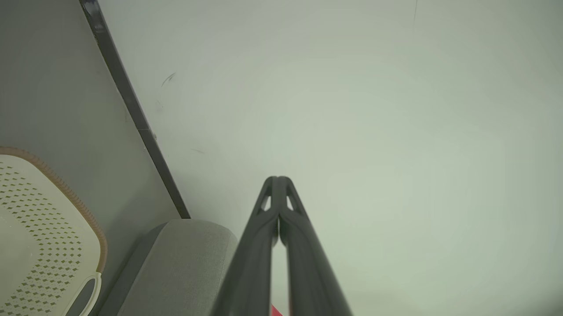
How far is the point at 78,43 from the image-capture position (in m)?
0.526

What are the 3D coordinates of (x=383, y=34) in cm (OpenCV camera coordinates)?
(24.5, -32.2, 50.5)

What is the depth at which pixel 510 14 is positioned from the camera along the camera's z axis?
0.393 metres

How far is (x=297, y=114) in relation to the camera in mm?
700

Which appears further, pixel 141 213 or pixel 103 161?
pixel 141 213

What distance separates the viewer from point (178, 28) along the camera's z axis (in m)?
0.578

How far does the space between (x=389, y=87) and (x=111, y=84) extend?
815 mm

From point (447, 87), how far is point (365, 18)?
0.267 metres

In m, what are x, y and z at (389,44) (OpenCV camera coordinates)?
(0.263, -0.300, 0.510)

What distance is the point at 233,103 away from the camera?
0.686 metres

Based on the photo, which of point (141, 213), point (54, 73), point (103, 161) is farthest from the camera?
point (141, 213)

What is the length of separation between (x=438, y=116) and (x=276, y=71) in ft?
1.526

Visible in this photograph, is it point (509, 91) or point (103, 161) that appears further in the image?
point (103, 161)

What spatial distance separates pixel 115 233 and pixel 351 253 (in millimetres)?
863

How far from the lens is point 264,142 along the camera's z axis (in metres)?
0.753

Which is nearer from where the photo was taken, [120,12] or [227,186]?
[120,12]

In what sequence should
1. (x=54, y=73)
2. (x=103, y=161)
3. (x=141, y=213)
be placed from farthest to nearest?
(x=141, y=213)
(x=103, y=161)
(x=54, y=73)

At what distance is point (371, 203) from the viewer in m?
0.748

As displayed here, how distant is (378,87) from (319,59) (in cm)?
17.8

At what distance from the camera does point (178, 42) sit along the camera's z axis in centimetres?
59.6

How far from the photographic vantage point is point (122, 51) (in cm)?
60.3

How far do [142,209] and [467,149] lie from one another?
3.557 feet

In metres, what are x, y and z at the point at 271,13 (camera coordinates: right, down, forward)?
(-0.028, -0.415, 0.566)
